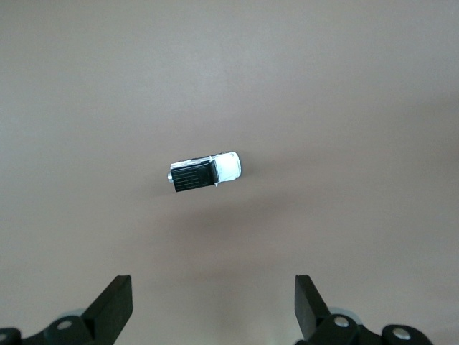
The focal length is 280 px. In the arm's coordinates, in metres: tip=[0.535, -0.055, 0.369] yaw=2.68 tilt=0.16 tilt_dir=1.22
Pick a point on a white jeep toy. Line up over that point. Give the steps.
White jeep toy: pixel (205, 171)
Going straight down, the gripper lands at: (222, 166)
Error right in the picture ≈ -0.028 m
Error up in the picture ≈ -0.005 m
Picture right, in the arm's axes = (cos(yaw), sin(yaw)) = (cos(2.68), sin(2.68)) = (-0.895, 0.445)
Picture up, in the arm's axes = (-sin(yaw), cos(yaw)) = (-0.445, -0.895)
Move = error right × picture right + error up × picture up = -0.028 × (-0.895, 0.445) + (-0.005) × (-0.445, -0.895) = (0.027, -0.008) m
New position = tip + move = (0.535, -0.055) + (0.027, -0.008) = (0.562, -0.063) m
Length of the move = √(0.027² + (-0.008)²) = 0.028 m
Lined up before the move (within 0.02 m)? 0.028 ≥ 0.02, so no
